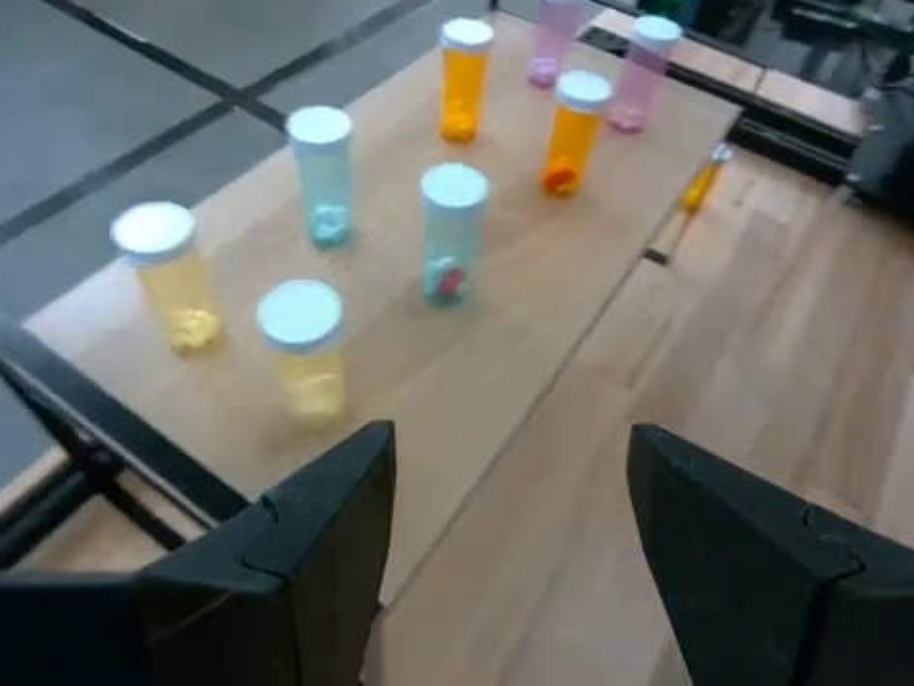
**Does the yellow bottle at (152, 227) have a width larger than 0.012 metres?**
yes

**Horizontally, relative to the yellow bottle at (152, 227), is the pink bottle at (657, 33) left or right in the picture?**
right

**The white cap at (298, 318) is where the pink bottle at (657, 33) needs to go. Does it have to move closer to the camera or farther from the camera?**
closer

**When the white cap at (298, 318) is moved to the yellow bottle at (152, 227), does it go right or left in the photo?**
left

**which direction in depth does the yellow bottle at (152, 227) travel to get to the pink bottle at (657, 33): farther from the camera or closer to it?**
farther

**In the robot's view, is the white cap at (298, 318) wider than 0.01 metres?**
yes

